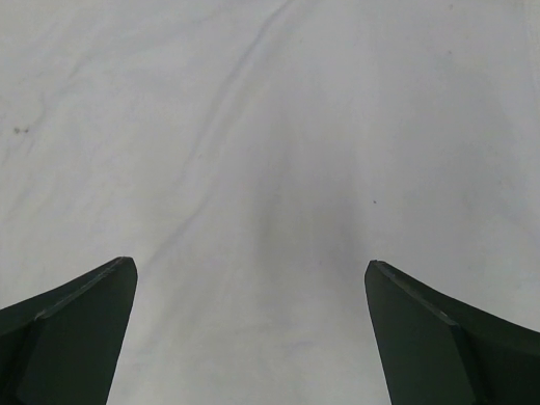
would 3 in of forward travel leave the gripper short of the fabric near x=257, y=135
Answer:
Yes
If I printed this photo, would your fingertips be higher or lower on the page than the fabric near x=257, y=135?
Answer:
Lower
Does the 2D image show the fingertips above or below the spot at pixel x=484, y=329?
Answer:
Above
